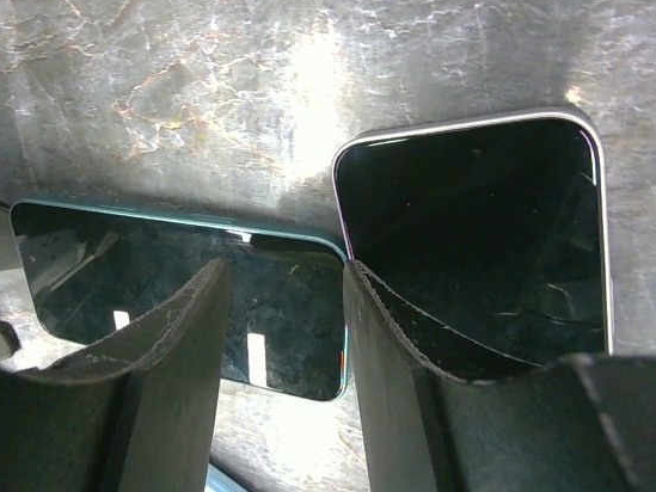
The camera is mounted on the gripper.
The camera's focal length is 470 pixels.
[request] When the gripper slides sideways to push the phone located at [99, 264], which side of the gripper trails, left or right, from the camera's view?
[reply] Right
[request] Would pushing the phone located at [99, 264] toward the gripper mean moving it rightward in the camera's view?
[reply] Yes
